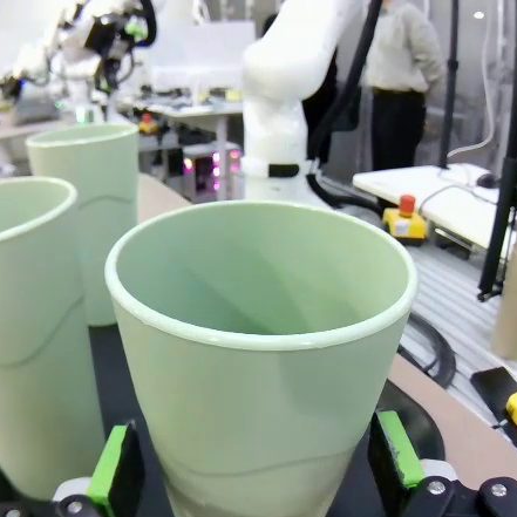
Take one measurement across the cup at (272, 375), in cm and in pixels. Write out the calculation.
True span ≈ 7.0 cm
Edges: (142, 410), (398, 343)
Apparent span = √((398 - 142)² + (410 - 343)²) = 265 px
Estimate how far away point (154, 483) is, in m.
0.223
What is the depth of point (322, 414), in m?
0.097
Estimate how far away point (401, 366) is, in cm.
30.8
